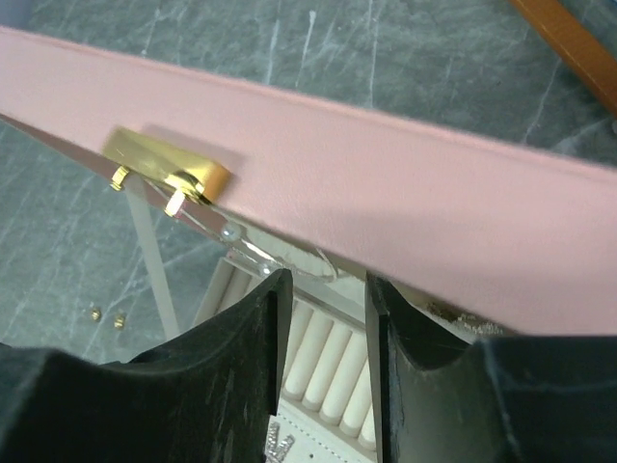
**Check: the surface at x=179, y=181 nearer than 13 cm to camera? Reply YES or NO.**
YES.

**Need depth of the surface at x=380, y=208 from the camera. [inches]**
3.4 in.

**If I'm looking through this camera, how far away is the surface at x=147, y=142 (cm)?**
10.7 cm.

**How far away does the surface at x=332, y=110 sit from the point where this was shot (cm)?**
9.5 cm.

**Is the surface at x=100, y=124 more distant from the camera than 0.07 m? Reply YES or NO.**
YES.

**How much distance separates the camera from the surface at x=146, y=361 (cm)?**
7.6 cm.

